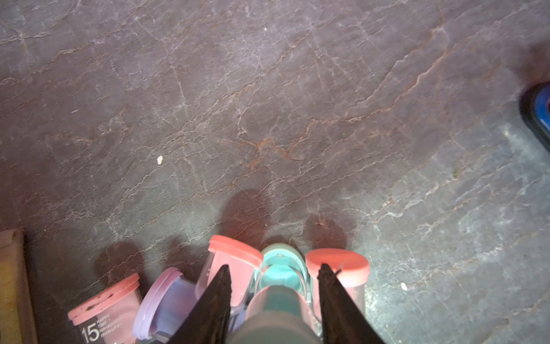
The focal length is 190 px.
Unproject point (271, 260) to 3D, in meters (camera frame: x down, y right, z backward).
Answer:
(0.068, 0.000, -0.153)

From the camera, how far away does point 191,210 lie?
0.17 metres

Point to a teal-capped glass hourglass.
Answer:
[281, 278]

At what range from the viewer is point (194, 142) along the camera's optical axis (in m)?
0.18

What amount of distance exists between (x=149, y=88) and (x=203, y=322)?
0.638 feet

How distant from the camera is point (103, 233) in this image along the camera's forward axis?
0.18 meters

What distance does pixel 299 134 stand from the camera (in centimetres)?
17.2

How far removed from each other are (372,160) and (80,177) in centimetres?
26.9

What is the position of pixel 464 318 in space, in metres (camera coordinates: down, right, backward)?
(0.111, 0.154, -0.154)

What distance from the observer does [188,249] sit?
17.1cm

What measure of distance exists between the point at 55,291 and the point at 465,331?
35.3cm

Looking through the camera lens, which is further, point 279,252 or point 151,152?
point 151,152

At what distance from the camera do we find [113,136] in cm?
18.3

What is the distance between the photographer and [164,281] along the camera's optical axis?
138 millimetres

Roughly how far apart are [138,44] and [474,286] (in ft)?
1.18

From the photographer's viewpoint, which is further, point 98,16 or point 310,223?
point 98,16

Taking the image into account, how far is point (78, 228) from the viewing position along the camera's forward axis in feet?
0.59

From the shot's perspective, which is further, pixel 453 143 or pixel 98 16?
pixel 98 16
